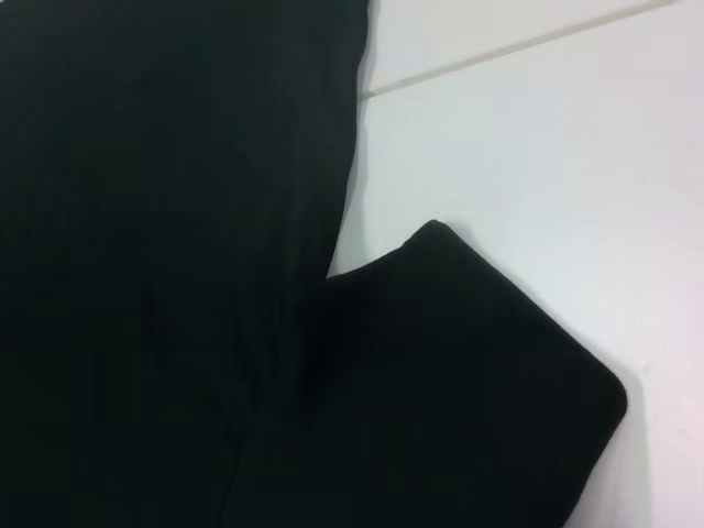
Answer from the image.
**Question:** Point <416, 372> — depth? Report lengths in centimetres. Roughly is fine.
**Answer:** around 26 cm

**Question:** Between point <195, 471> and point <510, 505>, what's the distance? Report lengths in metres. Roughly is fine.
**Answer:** around 0.13 m

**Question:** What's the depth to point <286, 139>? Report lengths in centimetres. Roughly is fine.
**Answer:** around 37 cm

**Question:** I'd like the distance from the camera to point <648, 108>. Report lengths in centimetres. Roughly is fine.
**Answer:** around 28 cm

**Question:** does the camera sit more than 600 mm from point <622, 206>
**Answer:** no

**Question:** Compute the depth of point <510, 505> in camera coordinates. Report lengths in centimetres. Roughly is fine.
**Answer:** around 22 cm

